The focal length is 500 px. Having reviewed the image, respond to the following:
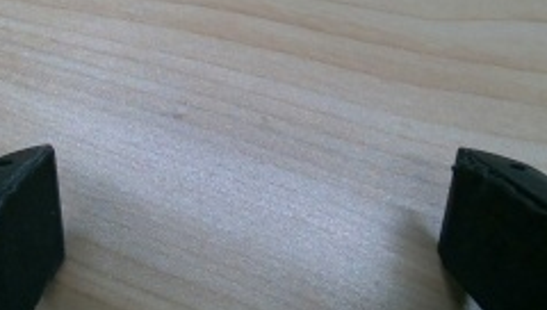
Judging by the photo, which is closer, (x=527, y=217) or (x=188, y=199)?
(x=527, y=217)

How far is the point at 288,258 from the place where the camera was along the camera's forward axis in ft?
0.333

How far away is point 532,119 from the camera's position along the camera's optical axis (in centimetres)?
12.4

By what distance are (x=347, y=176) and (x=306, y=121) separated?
0.053ft

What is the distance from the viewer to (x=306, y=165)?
0.367 feet

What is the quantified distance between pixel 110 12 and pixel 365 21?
6.7 cm

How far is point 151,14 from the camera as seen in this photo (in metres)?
0.128

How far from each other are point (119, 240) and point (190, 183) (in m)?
0.019

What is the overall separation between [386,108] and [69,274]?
8.0cm

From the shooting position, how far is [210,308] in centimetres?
9.5

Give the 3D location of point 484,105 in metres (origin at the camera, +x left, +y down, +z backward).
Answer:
(-0.049, -0.012, -0.125)

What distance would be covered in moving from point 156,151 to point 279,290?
40 millimetres

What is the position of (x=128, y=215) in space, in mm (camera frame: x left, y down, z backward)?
(31, 13, -102)

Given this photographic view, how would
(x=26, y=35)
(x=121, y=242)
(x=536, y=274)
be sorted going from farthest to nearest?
(x=26, y=35)
(x=121, y=242)
(x=536, y=274)

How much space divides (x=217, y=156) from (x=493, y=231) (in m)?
0.056

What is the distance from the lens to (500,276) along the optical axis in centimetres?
8.0

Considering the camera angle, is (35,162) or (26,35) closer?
(35,162)

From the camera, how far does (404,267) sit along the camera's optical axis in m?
0.103

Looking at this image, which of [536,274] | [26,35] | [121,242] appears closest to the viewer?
[536,274]

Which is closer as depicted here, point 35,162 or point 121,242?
point 35,162

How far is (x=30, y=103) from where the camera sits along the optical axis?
0.365 ft

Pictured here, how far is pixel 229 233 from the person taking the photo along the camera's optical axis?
102mm

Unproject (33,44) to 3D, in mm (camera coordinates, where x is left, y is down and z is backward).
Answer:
(61, -28, -120)
